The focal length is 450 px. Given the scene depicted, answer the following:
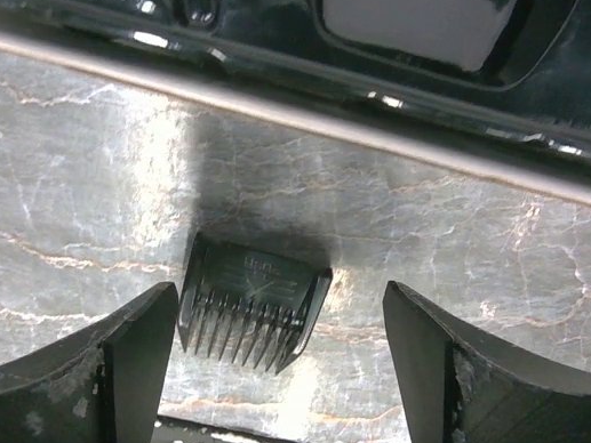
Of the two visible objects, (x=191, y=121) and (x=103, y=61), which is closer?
(x=103, y=61)

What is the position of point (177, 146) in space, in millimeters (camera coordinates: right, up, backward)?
(-39, 25, -146)

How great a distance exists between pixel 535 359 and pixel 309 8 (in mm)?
80

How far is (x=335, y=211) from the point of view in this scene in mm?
156

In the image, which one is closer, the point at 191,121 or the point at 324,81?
the point at 324,81

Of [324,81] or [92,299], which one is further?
[92,299]

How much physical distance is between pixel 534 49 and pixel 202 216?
0.108 meters

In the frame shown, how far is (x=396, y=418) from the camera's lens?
190 mm

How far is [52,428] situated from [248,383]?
0.393 feet

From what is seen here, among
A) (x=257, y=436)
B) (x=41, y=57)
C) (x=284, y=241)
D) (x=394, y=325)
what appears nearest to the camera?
(x=41, y=57)

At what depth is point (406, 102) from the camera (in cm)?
9.0

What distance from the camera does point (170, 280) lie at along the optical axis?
164 mm

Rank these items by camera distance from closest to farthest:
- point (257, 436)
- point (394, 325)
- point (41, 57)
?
point (41, 57)
point (394, 325)
point (257, 436)

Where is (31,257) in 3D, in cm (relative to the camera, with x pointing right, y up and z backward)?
(-9.6, -1.3, -16.0)

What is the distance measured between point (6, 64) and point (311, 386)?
6.22 inches

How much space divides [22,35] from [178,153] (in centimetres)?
6.7

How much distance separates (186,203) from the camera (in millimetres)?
154

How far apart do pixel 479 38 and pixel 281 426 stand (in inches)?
6.49

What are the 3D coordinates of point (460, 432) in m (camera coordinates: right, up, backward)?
(0.033, -0.042, -0.088)

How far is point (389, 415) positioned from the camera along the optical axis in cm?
18.9

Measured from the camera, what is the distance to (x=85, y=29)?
8.5 centimetres

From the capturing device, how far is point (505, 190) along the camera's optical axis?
154mm

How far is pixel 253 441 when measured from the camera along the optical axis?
19.2 cm
